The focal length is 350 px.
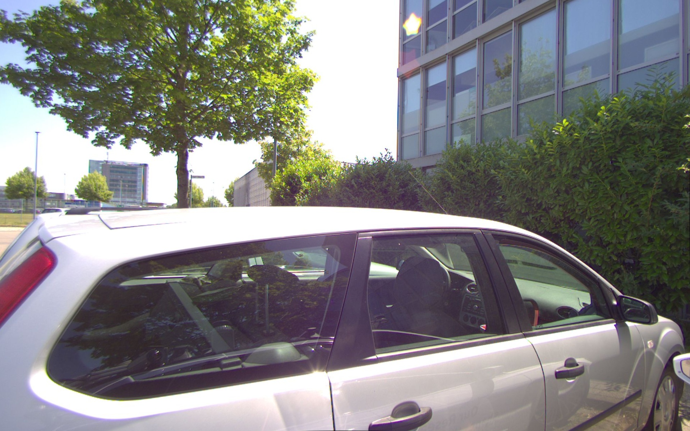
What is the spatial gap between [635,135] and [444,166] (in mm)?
3635

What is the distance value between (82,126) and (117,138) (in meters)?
1.12

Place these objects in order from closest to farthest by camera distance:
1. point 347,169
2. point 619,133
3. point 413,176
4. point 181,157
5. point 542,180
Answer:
point 619,133 → point 542,180 → point 413,176 → point 181,157 → point 347,169

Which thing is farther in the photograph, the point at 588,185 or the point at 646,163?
the point at 588,185

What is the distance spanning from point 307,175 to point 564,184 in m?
9.37

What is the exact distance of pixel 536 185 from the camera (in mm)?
5264

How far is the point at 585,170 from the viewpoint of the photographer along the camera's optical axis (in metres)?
4.75

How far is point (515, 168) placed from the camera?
5413 mm

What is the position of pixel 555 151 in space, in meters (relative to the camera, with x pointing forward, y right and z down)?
(5.33, 3.14, -0.97)

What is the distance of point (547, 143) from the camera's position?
5.38 metres

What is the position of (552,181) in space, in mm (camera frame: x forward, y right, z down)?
(5081, 2944, -507)

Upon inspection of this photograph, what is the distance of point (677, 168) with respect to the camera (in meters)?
3.45

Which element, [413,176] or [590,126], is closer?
[590,126]

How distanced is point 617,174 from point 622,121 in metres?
0.66

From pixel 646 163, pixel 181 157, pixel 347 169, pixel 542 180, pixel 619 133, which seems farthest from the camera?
pixel 347 169

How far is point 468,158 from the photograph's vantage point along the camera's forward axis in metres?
7.10

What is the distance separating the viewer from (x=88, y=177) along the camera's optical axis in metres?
73.3

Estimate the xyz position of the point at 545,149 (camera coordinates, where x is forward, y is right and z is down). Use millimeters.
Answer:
(5192, 2904, -966)

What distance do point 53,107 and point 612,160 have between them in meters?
11.6

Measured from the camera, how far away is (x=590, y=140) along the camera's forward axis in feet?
15.1

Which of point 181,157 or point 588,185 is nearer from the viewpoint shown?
point 588,185

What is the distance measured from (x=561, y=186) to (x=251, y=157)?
55.9ft

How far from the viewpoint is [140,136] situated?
9953 mm
